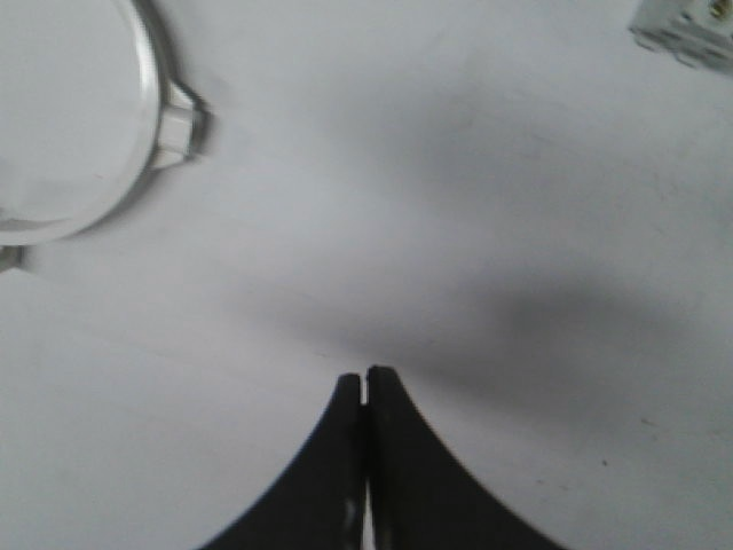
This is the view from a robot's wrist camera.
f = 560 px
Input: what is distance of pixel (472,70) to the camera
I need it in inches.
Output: 8.8
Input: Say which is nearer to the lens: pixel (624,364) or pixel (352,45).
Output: pixel (352,45)
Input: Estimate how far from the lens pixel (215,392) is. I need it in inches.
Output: 10.2
